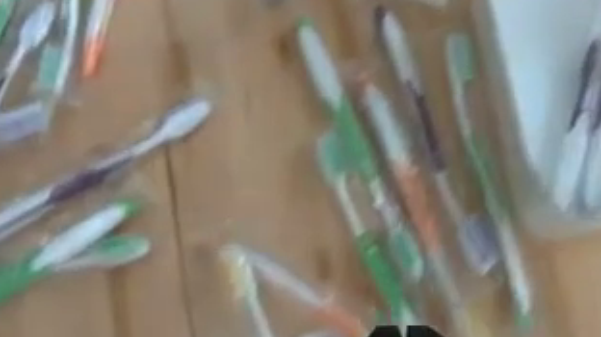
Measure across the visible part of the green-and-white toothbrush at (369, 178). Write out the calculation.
Real size ≈ 17.7 cm
Edges: (299, 25), (417, 282)
Size in pixels = √((417 − 299)² + (282 − 25)²) = 283 px
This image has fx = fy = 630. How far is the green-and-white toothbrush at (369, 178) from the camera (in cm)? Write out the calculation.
Distance from the camera = focal length × real size ÷ size in pixels = 630 × 17.7 ÷ 283 = 39.4 cm
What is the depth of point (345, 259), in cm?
36.7
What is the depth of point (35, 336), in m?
0.358
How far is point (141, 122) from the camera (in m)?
0.384
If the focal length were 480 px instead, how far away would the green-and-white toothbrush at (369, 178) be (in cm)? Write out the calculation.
Distance from the camera = focal length × real size ÷ size in pixels = 480 × 17.7 ÷ 283 = 30.0 cm
